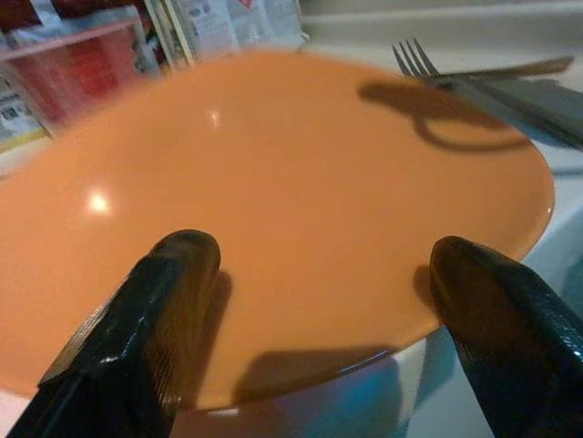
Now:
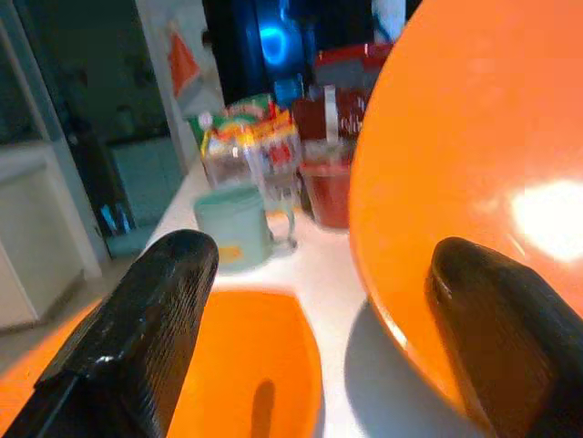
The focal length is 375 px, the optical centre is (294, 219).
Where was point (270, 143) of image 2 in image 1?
out of view
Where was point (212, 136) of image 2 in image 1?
out of view
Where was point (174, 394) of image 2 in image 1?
on the gripper
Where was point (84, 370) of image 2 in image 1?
on the gripper
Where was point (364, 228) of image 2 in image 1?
moved
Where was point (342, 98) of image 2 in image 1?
out of view
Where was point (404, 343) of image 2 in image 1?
moved
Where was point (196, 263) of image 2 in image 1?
on the gripper
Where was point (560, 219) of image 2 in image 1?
out of view
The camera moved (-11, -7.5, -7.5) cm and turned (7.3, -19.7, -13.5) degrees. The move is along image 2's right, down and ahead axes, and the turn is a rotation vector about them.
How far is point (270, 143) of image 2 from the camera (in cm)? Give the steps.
In image 1: out of view, so can't triangulate
Depth by eye: about 52.7 cm
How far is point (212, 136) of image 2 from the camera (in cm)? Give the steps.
In image 1: out of view, so can't triangulate
Depth by eye: about 55.6 cm
